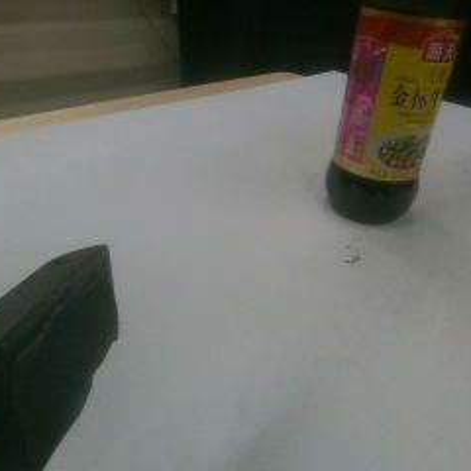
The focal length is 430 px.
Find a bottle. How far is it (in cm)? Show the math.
Location: (389, 118)
Edges: (343, 99), (434, 117)
Size in the image = √((434 − 343)² + (117 − 99)²) = 93 px
Real size ≈ 5.7 cm
Distance = focal length × real size / size in the image = 430 × 5.7 / 93 = 26.4 cm
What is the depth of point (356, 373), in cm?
19.0
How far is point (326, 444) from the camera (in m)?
0.16
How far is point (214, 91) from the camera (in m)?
0.61
